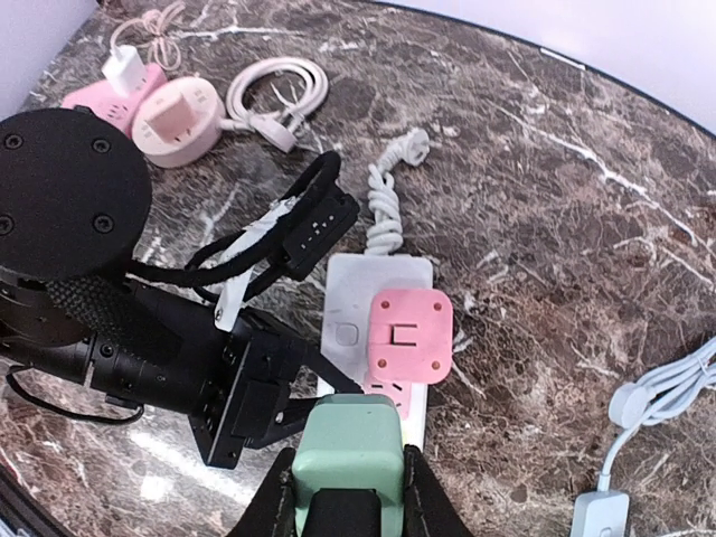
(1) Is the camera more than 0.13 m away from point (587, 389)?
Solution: yes
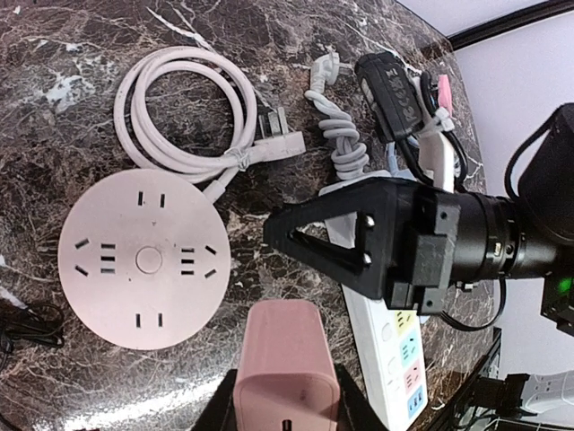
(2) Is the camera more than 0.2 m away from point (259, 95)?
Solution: yes
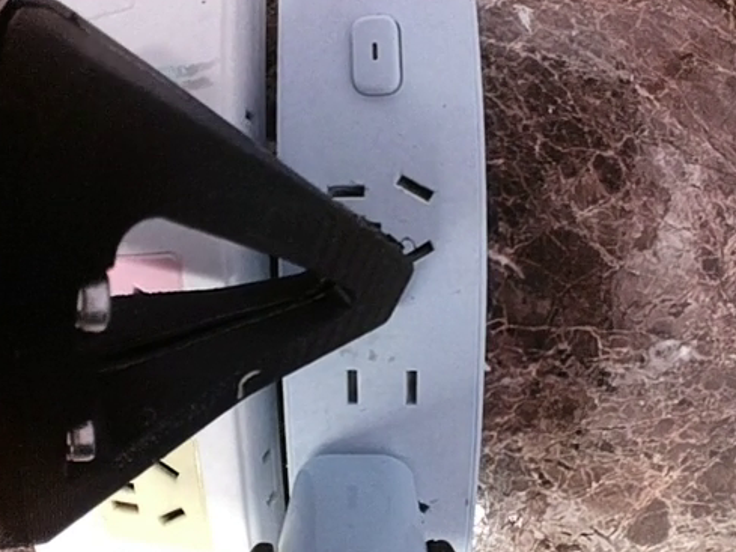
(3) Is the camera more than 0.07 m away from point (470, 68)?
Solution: yes
